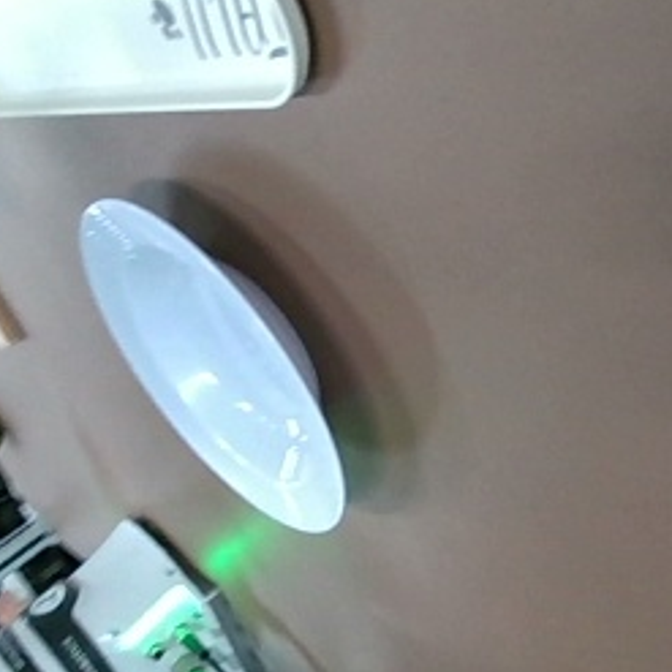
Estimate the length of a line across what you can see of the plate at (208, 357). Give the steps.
True size ≈ 20.9 cm
Opposite edges: (100, 201), (338, 519)
Apparent size = √((338 − 100)² + (519 − 201)²) = 397 px
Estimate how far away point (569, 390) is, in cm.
40.4
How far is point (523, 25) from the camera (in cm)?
31.2
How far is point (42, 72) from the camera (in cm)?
58.0
